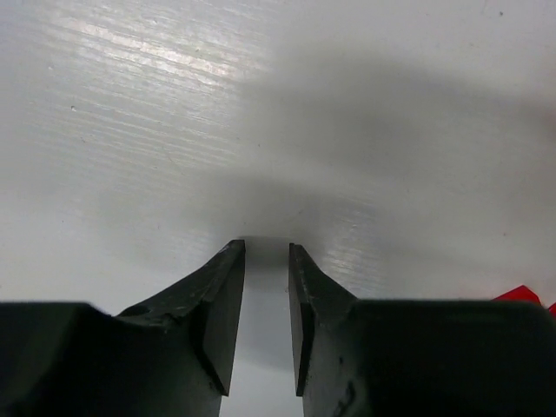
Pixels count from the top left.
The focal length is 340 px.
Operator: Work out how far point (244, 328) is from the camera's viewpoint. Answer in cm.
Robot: approximately 16.5 cm
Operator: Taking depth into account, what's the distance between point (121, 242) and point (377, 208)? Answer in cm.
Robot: approximately 11.3 cm
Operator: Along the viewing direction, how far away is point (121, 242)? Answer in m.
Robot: approximately 0.150 m
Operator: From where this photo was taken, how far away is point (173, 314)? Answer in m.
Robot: approximately 0.068 m
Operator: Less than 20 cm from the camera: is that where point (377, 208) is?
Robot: yep
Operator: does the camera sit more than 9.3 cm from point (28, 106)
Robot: yep
